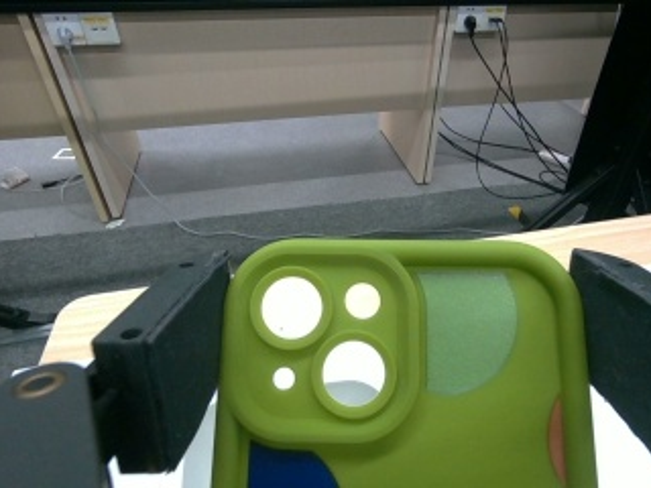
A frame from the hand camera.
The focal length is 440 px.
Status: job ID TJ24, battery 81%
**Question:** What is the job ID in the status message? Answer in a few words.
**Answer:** The job ID is TJ24.

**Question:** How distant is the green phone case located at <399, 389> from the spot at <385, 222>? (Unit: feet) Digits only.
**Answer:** 5.1

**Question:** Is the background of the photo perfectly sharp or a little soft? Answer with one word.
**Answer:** Soft

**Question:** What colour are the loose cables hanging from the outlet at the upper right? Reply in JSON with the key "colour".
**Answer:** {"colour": "black"}

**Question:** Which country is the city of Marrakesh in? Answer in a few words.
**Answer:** It is in Morocco.

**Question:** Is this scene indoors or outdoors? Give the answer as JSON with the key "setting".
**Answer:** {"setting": "indoors"}

